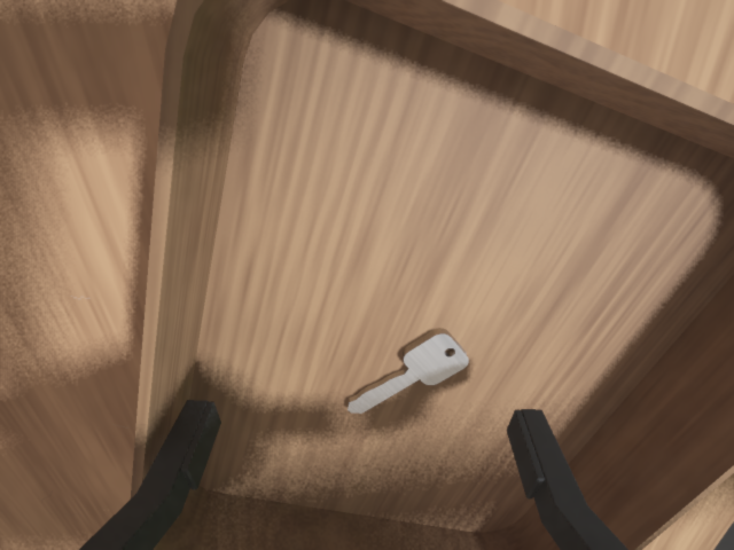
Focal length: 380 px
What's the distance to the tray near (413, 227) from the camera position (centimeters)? About 11.6 centimeters
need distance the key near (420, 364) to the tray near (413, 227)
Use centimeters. About 5.1 centimeters
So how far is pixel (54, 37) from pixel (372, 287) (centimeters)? About 10.4 centimeters
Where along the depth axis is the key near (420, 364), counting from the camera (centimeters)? About 13.7 centimeters
